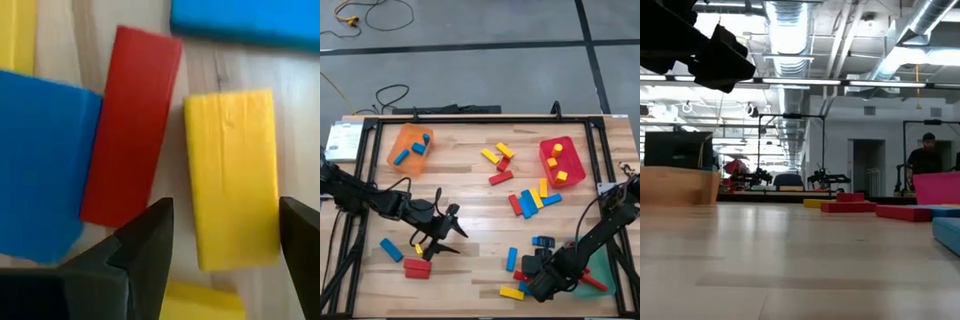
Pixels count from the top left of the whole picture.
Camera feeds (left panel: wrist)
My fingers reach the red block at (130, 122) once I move 3.5 centimetres to the left, 3.2 centimetres up and 0.8 centimetres forward.
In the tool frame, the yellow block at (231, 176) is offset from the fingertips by 0.1 centimetres to the right, 1.8 centimetres up and 0.8 centimetres back.
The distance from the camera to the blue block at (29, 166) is 9.3 centimetres.
